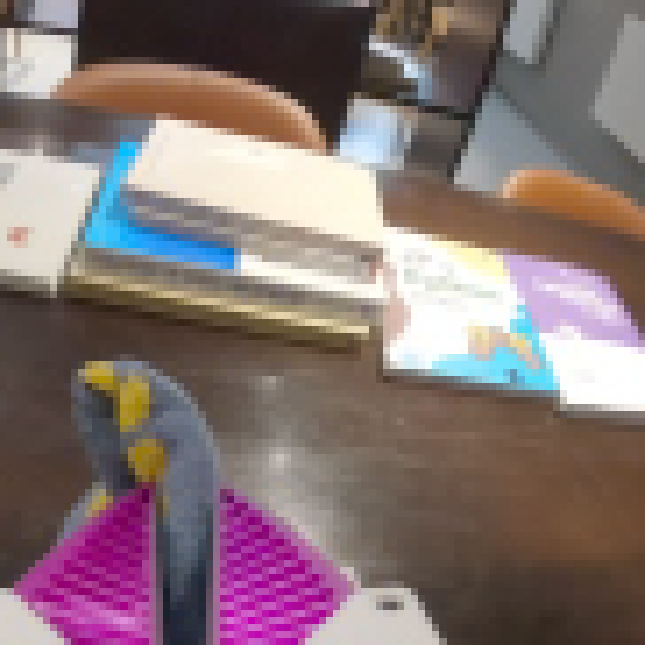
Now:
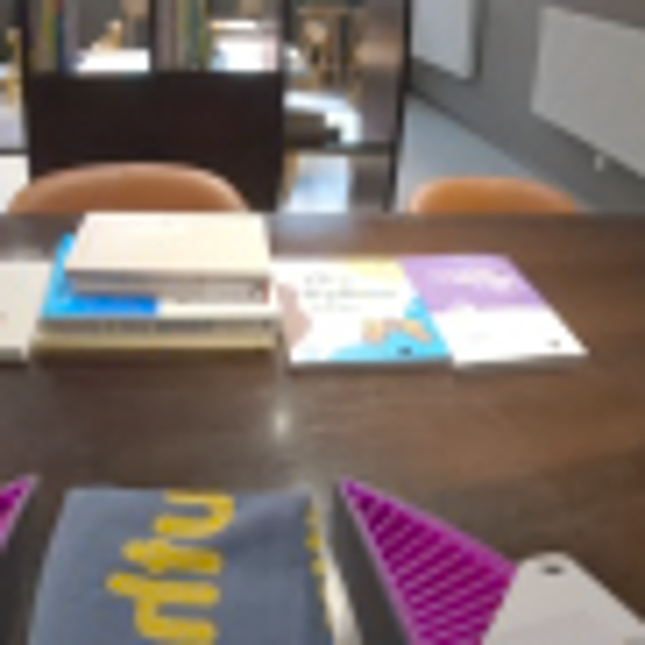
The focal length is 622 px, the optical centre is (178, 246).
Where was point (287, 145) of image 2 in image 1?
[358, 87]
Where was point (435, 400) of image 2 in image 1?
[536, 445]
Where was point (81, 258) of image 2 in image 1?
[145, 176]
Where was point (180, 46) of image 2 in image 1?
out of view
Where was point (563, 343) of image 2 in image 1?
out of view
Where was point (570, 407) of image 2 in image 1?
out of view
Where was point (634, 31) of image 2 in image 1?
out of view
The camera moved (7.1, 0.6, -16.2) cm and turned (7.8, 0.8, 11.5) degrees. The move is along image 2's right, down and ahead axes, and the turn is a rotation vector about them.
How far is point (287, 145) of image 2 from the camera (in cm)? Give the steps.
Match in image 1: (358, 87)
Lens distortion: too large to triangulate
Depth by eye ≈ 179.2 cm
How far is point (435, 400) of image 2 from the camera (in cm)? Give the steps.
Match in image 1: (536, 445)
Lens distortion: too large to triangulate
Depth by eye ≈ 58.8 cm
